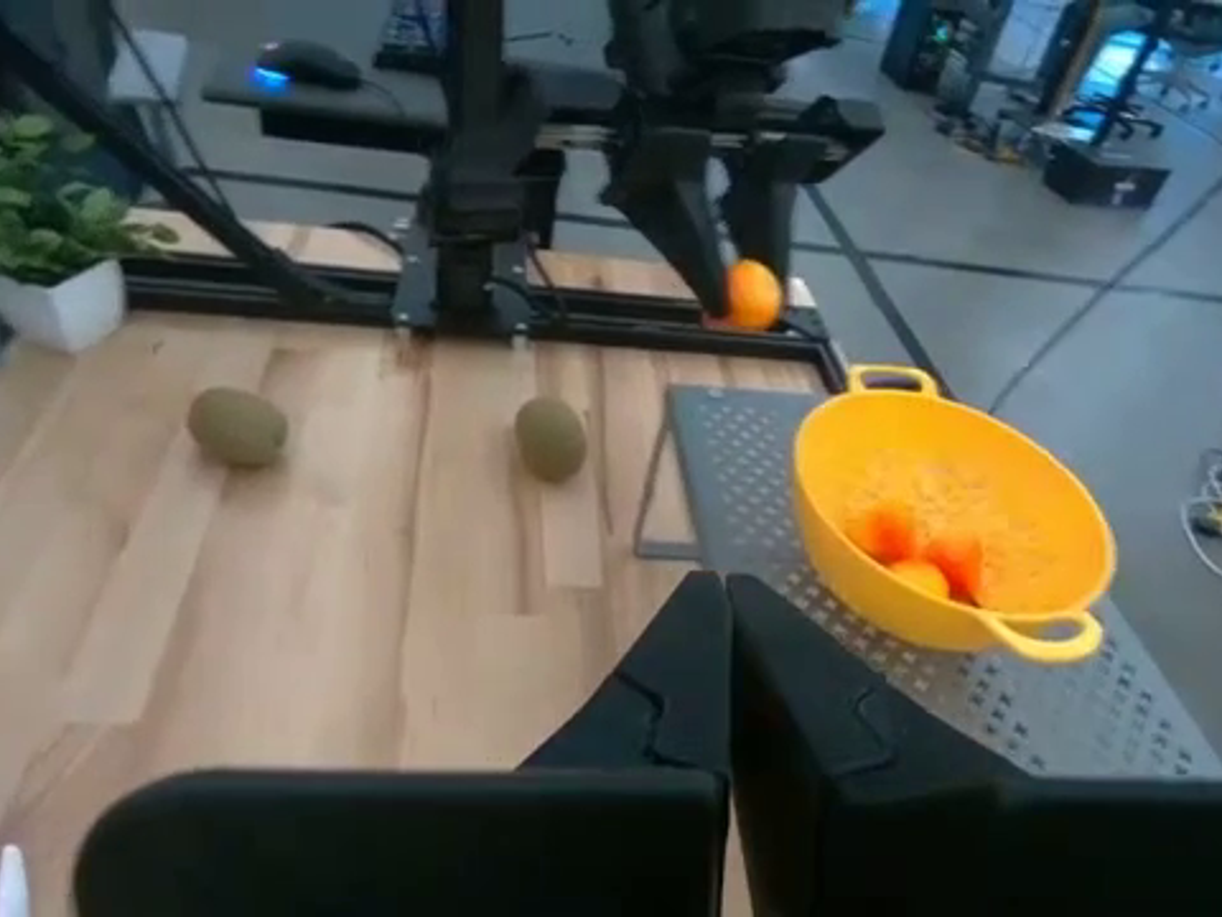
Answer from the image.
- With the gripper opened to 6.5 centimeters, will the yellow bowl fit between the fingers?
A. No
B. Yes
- A.
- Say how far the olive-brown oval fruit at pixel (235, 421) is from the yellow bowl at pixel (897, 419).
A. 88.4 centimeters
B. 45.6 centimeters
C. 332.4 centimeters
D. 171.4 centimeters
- B.
